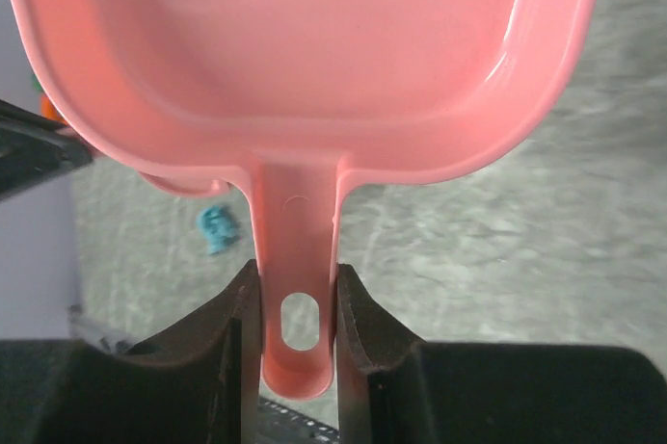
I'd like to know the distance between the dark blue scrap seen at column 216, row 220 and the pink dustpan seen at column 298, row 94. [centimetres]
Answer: 34.7cm
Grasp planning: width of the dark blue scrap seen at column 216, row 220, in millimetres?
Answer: 39mm
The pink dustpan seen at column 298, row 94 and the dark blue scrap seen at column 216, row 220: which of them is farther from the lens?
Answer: the dark blue scrap
